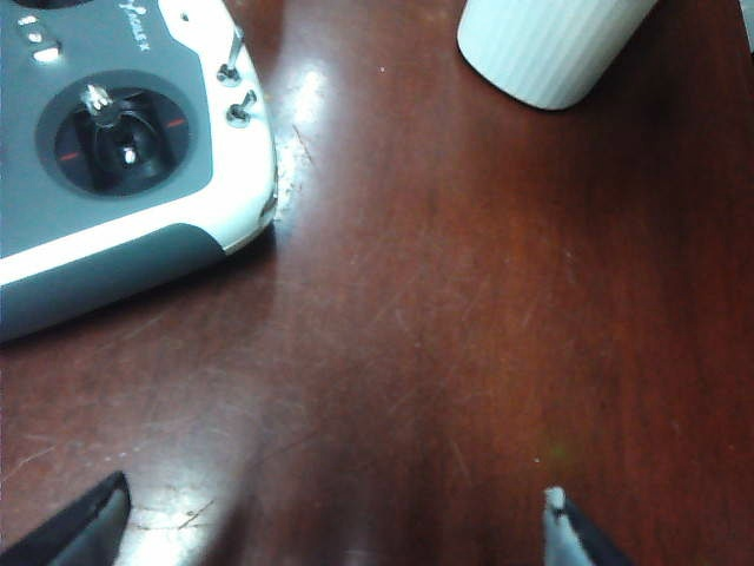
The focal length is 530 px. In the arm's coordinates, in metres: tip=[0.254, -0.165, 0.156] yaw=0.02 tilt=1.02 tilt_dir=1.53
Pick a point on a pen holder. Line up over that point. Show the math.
Pen holder: at (548, 48)
Where the gripper would land: (327, 544)
Error right in the picture ≈ 0.094 m
Error up in the picture ≈ 0.224 m
Picture right, in the arm's axes = (cos(yaw), sin(yaw)) = (cos(0.02), sin(0.02)) = (1.000, 0.020)
Picture up, in the arm's axes = (-sin(yaw), cos(yaw)) = (-0.020, 1.000)
Move = error right × picture right + error up × picture up = 0.094 × (1.000, 0.020) + 0.224 × (-0.020, 1.000) = (0.090, 0.226) m
New position = tip + move = (0.254, -0.165) + (0.090, 0.226) = (0.344, 0.061) m
Distance to move = √(0.090² + 0.226²) = 0.243 m
Lined up before moving (within 0.02 m)? 0.243 ≥ 0.02, so no
